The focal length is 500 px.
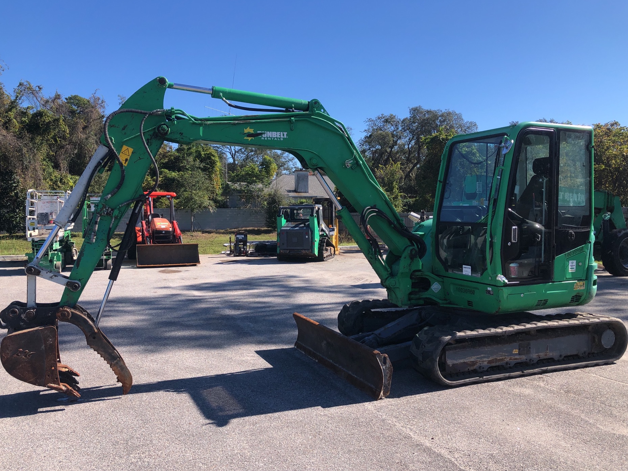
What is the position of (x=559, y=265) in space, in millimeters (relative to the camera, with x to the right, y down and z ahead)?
(2806, 345, 5749)

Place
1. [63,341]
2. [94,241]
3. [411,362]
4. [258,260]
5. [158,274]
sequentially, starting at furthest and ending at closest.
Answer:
[258,260]
[158,274]
[63,341]
[411,362]
[94,241]

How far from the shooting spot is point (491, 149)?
18.2 feet

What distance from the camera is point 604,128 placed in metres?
25.8

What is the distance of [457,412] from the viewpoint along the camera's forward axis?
471cm

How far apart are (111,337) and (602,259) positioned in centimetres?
1260

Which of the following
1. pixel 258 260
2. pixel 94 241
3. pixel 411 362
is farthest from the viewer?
pixel 258 260

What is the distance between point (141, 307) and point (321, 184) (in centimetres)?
553

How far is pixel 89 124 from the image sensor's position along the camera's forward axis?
113ft

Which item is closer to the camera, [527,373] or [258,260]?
[527,373]

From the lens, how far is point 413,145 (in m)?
53.3

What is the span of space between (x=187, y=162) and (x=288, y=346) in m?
31.4

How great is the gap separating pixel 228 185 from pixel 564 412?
3712cm

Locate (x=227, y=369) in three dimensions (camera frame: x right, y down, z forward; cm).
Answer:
(-105, 162, 607)

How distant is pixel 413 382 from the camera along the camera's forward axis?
18.3 ft

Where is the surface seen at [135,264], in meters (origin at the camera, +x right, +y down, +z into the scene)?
(-6.20, 1.00, 17.51)

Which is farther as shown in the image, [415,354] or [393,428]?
[415,354]

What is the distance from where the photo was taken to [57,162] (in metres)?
32.0

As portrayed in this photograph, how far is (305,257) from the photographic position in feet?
62.9

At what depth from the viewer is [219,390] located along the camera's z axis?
534 centimetres

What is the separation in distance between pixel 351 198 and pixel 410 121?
49.3 m

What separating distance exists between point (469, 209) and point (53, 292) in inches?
388
